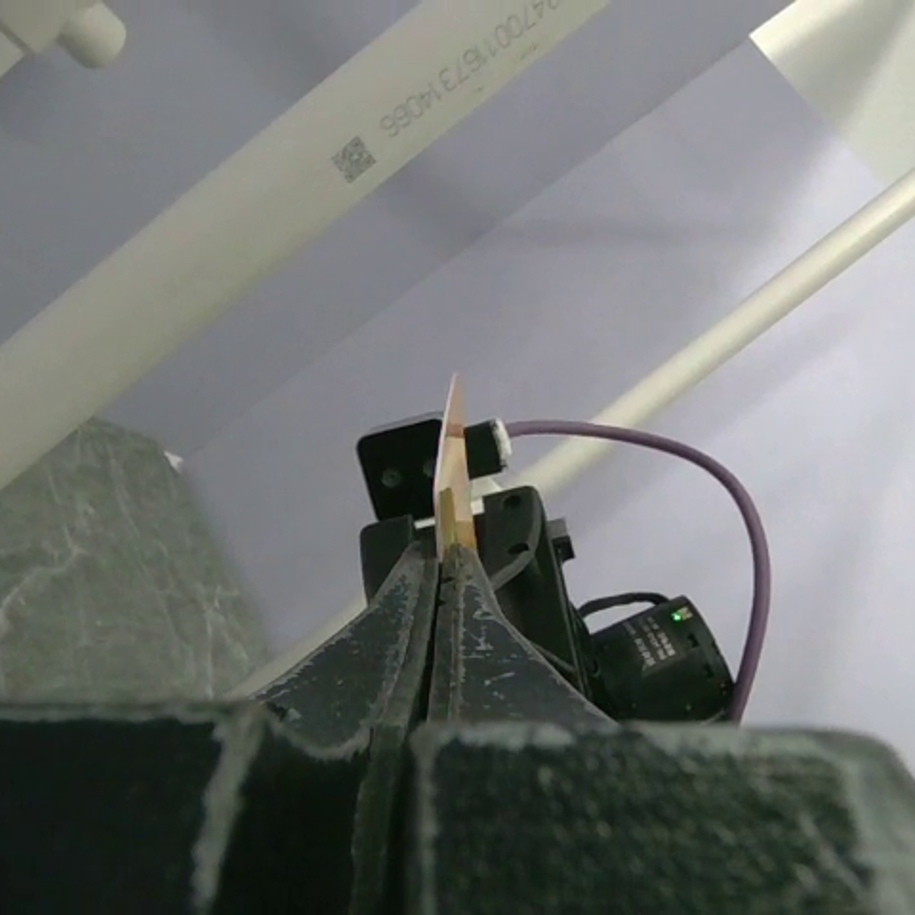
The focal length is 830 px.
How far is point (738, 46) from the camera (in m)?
1.00
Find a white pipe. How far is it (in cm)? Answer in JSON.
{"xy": [372, 115], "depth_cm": 17.5}
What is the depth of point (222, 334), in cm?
90.4
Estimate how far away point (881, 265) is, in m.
0.90
